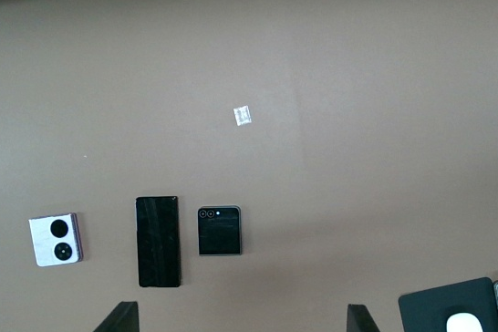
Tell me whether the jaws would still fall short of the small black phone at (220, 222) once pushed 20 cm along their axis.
yes
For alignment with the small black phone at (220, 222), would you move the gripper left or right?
left
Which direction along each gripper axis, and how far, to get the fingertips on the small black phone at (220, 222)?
6.9 cm to the left; 5.1 cm down; 43.6 cm forward
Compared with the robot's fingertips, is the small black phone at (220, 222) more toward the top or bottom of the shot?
top
